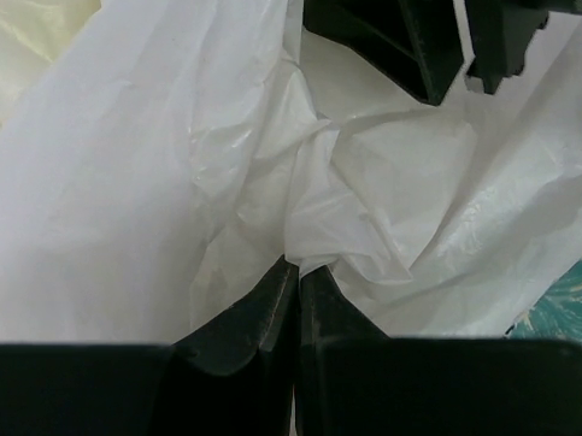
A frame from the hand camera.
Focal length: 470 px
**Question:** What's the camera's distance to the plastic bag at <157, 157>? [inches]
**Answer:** Approximately 7.0 in.

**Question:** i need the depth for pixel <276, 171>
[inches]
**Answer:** Estimated at 7.0 in.

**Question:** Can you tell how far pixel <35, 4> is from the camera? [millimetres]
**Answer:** Maybe 202 mm.

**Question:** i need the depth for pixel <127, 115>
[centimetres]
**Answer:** Approximately 18.0 cm.

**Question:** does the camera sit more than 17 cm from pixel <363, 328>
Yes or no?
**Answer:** no

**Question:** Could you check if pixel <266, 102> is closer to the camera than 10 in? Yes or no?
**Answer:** yes

